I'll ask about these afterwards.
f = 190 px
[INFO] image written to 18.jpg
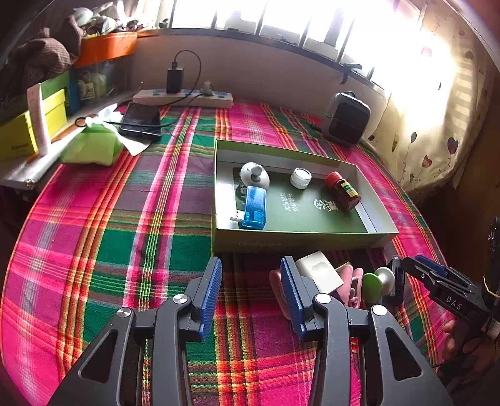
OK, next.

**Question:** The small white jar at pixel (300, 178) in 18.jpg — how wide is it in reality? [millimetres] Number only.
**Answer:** 28

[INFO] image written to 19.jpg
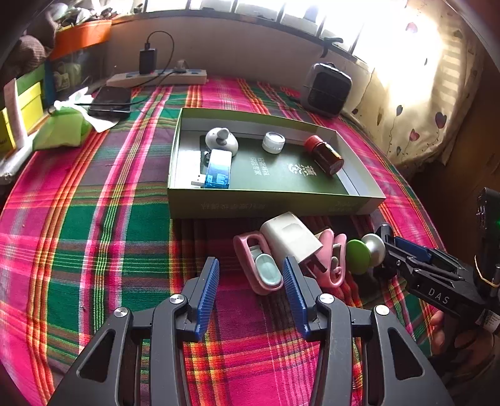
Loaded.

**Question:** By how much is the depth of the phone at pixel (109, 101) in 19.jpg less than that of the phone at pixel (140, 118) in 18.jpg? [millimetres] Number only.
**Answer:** 55

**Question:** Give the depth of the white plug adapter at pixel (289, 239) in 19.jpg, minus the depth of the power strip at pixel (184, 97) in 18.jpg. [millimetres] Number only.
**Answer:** -247

